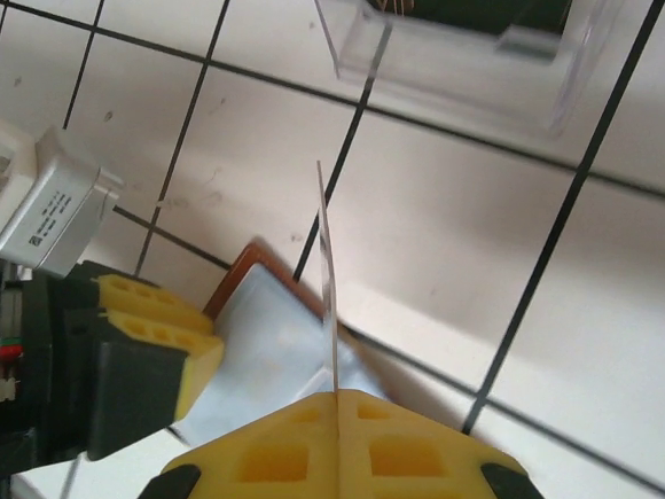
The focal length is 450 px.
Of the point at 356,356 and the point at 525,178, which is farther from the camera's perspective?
the point at 356,356

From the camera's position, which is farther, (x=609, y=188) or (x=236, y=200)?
(x=236, y=200)

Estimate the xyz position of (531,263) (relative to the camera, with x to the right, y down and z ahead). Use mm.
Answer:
(81, 6, 184)

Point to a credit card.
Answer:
(328,280)

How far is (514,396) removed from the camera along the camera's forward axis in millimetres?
184

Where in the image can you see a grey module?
[47, 217]

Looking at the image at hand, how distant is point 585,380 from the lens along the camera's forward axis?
0.573 ft

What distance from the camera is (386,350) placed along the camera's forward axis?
206 mm

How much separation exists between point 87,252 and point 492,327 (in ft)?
0.805

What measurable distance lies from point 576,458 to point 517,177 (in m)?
0.113

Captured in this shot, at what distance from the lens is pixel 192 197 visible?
0.254m

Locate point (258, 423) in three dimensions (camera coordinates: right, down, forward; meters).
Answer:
(-0.012, 0.029, 0.076)

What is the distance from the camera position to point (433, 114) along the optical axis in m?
0.201

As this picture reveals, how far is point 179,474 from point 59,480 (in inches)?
11.90

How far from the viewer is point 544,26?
0.167 m

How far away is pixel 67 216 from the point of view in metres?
0.147

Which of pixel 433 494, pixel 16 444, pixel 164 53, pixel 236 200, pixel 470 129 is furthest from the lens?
pixel 164 53

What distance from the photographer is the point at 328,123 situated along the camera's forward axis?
222 millimetres

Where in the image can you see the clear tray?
(547, 83)

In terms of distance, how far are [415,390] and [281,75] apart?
168 mm
